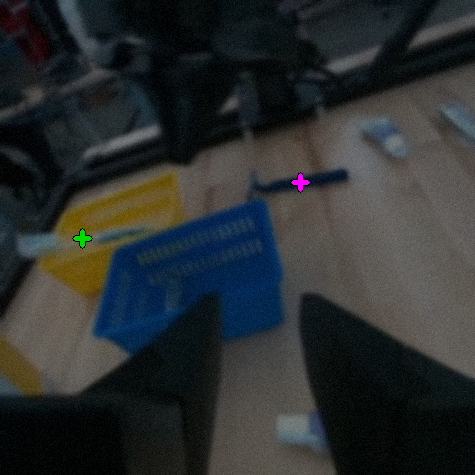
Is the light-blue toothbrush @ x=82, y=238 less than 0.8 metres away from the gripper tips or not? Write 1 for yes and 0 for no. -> 1
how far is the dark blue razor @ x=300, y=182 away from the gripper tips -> 0.386 metres
